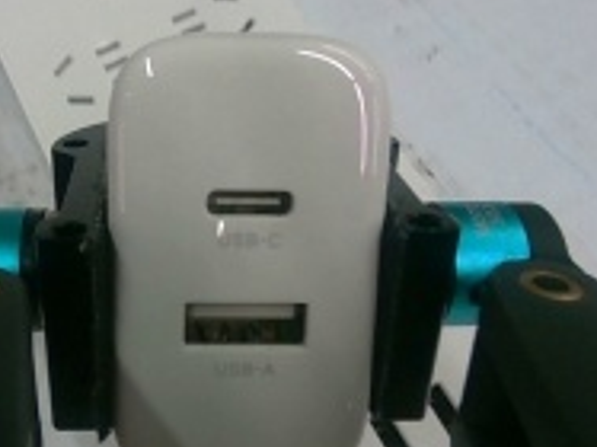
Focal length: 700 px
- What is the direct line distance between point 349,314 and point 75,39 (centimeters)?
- 14.7 centimeters
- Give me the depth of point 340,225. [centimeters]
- 9.1 centimeters
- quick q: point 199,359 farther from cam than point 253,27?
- No
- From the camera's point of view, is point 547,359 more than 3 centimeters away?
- Yes
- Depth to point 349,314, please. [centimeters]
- 9.3 centimeters
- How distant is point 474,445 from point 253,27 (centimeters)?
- 15.3 centimeters
